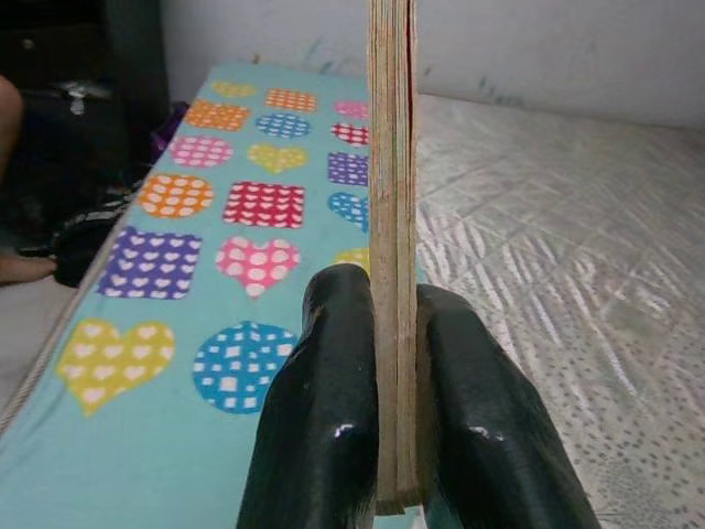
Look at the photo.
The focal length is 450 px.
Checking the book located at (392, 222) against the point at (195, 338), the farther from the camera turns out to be the point at (195, 338).
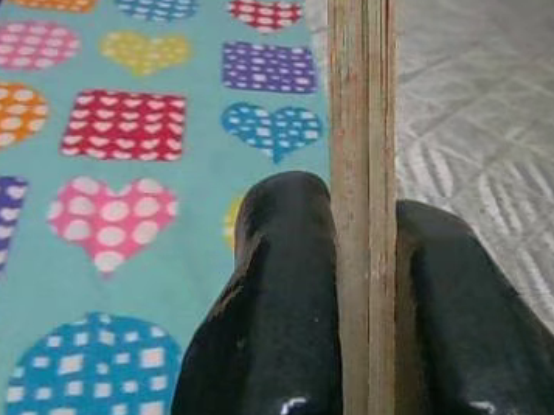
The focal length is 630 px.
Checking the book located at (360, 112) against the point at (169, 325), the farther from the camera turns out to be the point at (169, 325).
